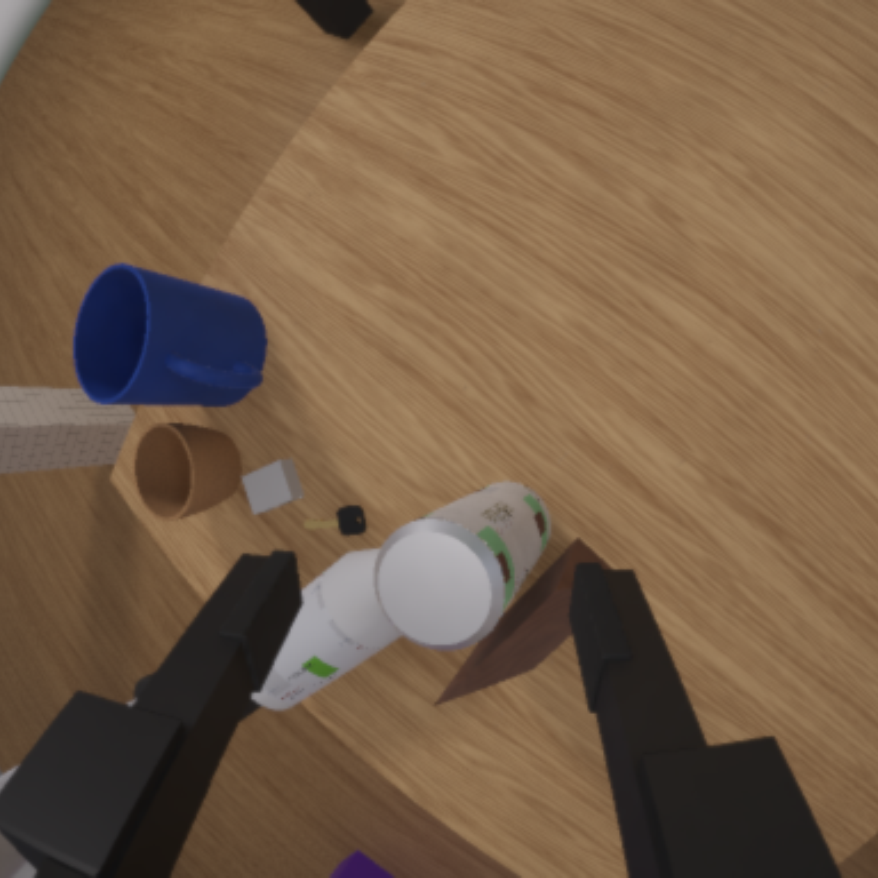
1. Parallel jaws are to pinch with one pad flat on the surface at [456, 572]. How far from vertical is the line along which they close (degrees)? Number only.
0
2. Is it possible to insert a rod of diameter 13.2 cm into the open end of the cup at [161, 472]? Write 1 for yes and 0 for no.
0
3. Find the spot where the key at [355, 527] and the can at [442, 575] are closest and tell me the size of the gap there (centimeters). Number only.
7.0
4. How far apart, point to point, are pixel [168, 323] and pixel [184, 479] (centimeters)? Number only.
15.5
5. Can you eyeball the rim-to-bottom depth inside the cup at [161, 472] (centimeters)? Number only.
5.7
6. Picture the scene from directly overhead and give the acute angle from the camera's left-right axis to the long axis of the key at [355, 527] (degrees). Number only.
9
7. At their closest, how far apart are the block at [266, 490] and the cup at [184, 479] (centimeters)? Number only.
1.0
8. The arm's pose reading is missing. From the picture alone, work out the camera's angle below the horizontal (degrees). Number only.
70
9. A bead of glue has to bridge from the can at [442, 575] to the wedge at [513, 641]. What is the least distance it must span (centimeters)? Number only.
1.0
